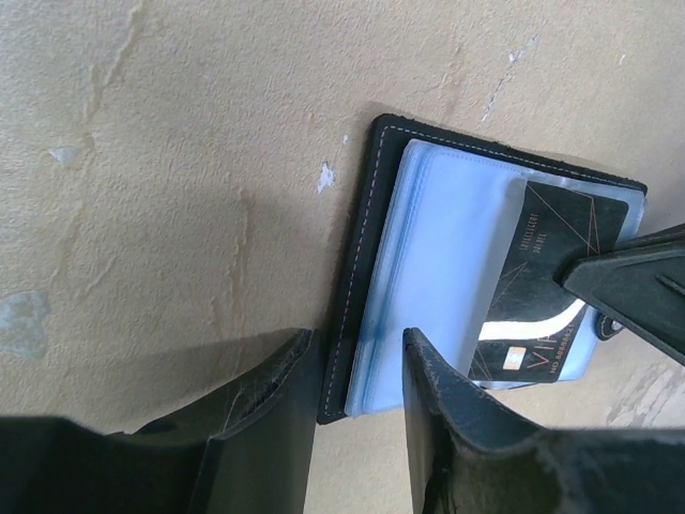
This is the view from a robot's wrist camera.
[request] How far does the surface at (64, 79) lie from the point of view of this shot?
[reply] About 10.2 centimetres.
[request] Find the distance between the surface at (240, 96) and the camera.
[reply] About 11.8 centimetres.
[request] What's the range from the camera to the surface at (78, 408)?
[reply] About 12.7 centimetres.
